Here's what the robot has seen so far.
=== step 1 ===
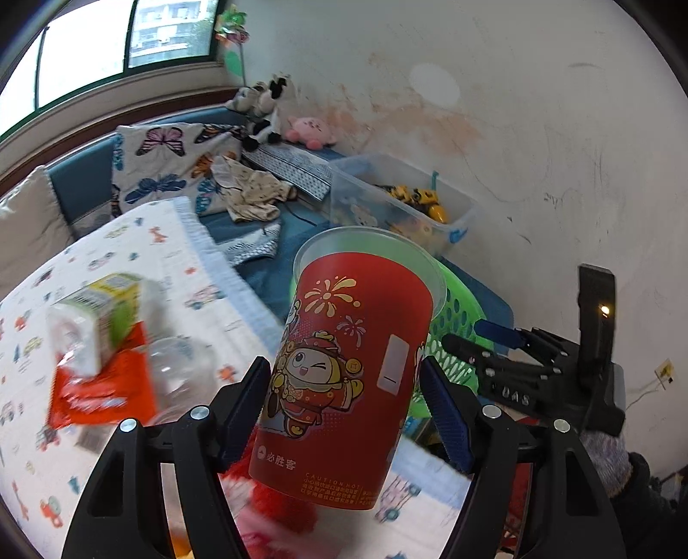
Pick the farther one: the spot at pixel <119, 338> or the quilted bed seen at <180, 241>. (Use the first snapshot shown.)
I'd go with the quilted bed seen at <180, 241>.

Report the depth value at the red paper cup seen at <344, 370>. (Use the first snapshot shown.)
Estimated at 9.3 cm.

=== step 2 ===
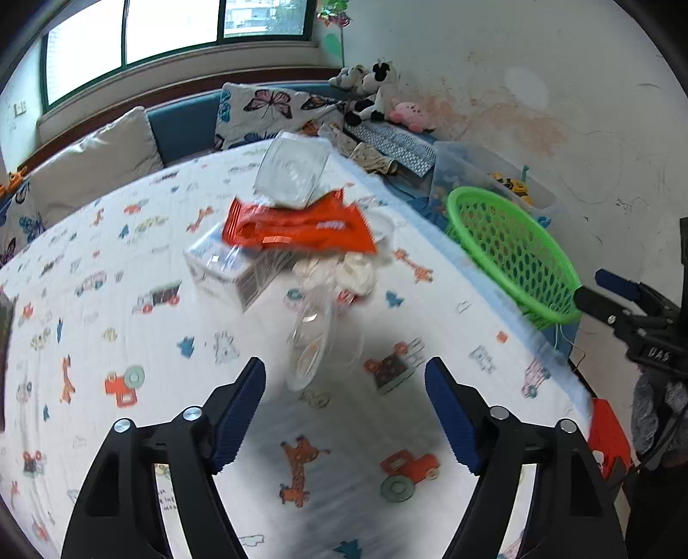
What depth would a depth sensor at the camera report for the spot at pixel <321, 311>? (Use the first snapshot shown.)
That's 10.4 cm.

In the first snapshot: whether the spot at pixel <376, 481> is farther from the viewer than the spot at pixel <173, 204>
no

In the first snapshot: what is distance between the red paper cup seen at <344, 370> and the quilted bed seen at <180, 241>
Roughly 35.8 cm in a straight line.

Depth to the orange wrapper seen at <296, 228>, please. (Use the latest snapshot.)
The camera is 17.7 cm from the orange wrapper seen at <296, 228>.

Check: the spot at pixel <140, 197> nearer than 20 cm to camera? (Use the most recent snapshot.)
no

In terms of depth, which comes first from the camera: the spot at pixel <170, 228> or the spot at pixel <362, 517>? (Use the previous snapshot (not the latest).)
The spot at pixel <362, 517> is in front.

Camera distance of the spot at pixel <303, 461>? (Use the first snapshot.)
It's 8.0 cm away.

